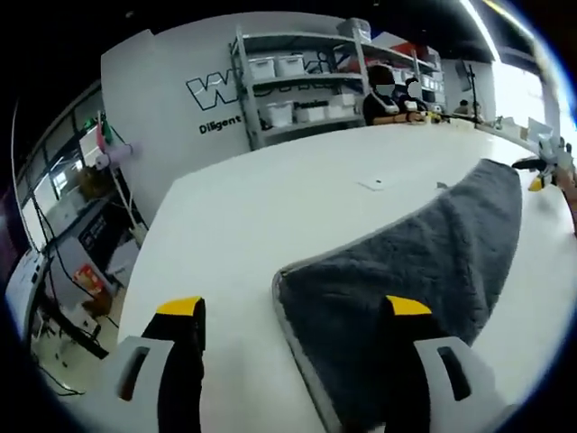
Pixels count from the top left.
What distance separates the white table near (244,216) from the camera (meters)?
about 0.326m
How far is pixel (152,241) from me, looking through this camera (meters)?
about 0.315m
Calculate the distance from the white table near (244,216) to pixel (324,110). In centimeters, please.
about 217.0cm
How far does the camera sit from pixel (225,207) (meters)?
about 0.375m
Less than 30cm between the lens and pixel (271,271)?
yes
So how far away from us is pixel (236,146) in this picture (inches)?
about 90.0in
